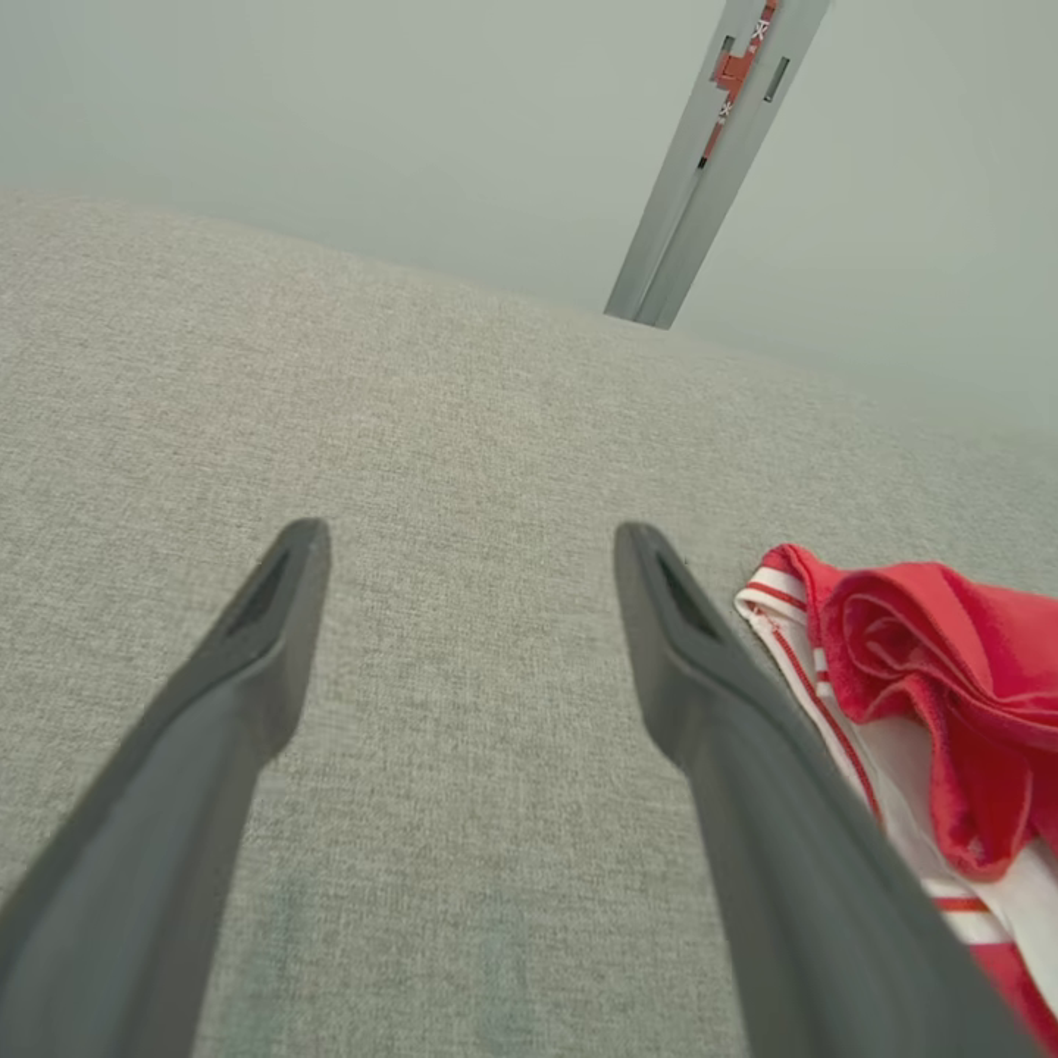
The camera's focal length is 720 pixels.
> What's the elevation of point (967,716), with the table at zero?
about 1.6 in
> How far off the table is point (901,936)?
about 4.8 in
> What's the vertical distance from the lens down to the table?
about 6.9 in
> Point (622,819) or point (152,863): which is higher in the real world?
point (152,863)
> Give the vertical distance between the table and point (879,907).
about 4.8 in
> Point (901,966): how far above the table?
about 4.8 in
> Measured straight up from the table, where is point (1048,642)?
about 1.8 in
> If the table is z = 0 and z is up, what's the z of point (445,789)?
about 0.0 in
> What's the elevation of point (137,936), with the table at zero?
about 4.3 in
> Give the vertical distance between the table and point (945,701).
about 1.5 in
